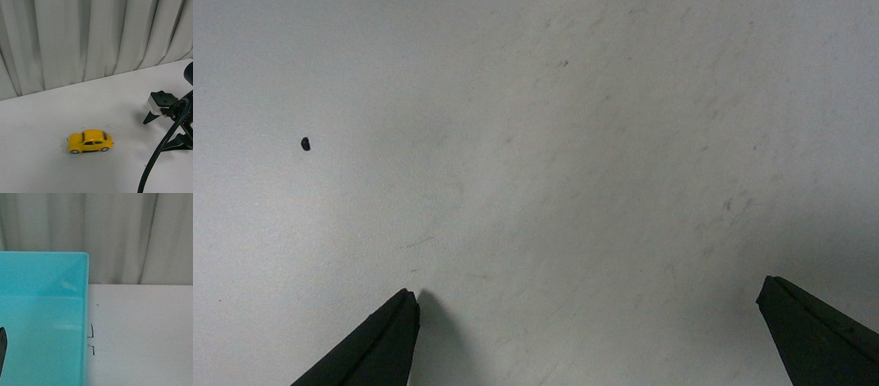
[request] Is the point at 56,292 less than 100 cm from the camera? Write 1 for yes and 0 for no.
[reply] 1
[request] Checking: how far is the point at 66,339 from my camera right now in cm? Just the number.
[reply] 44.9
[request] Looking at this photo, what's the depth of the point at 63,335 in cm? Just the number.
[reply] 45.6
[request] Could you estimate how far the point at 7,255 is from the camera in cm? Just the number.
[reply] 48.5
[request] I need the actual distance from the point at 63,335 to the point at 66,339, not the on-screen one. Give it in cm. Just the number.
[reply] 1.0
[request] Compute the depth of the point at 119,193 in camera coordinates. Give it in cm. Just the number.
[reply] 46.9
